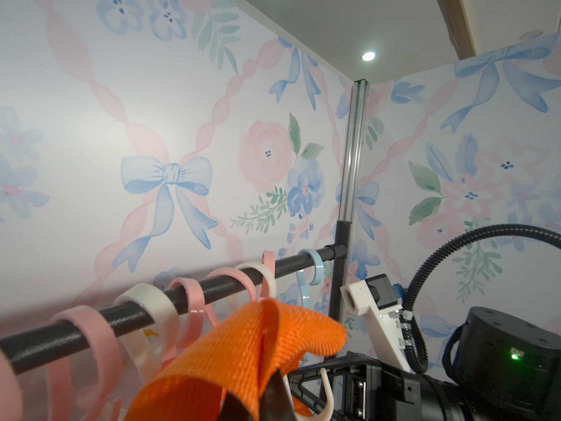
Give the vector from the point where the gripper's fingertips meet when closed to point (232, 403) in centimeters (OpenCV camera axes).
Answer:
(-0.3, -0.5, -3.4)

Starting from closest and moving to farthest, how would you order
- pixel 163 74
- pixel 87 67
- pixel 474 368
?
pixel 474 368 → pixel 87 67 → pixel 163 74

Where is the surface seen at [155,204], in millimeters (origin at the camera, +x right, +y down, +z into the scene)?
(-189, -9, 336)

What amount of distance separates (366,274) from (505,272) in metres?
0.286

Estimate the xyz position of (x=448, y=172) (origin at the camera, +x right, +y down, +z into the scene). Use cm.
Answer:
(37.6, -8.1, 58.0)

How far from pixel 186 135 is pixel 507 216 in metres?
0.631

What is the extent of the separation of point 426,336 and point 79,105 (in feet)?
2.655

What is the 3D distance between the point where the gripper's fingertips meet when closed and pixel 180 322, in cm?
8.1

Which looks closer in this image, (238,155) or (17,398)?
(17,398)

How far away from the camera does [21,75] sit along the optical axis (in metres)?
0.221

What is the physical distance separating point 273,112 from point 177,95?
205mm

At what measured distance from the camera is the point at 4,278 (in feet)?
0.729

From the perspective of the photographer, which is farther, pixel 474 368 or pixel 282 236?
pixel 282 236

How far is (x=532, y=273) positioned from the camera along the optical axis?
50.0 centimetres

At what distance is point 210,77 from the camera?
0.382 meters

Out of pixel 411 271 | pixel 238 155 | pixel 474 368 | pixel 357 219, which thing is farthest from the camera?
pixel 357 219

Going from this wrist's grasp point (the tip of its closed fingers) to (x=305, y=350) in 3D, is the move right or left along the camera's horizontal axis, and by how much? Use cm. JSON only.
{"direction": "right", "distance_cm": 1.9}

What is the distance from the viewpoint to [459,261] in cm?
57.3

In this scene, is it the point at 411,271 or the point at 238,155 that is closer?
the point at 238,155

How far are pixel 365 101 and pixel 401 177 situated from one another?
22.3 centimetres

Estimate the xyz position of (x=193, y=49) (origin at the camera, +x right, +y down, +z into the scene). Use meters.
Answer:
(-0.138, -0.234, 0.357)

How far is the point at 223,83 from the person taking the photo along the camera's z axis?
0.401 m

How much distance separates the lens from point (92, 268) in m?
0.282

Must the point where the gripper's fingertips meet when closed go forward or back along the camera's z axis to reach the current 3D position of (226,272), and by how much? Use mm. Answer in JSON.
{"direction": "forward", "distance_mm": 86}

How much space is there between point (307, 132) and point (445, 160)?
319 millimetres

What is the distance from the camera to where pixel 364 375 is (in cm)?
22.8

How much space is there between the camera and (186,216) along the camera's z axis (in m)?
0.376
